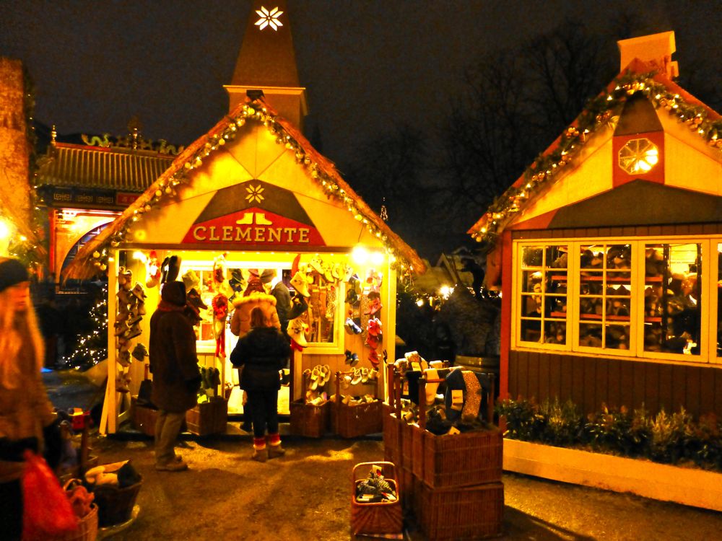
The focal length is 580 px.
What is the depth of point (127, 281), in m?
7.742
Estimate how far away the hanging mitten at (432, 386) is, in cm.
543.4
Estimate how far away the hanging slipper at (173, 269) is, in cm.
766.8
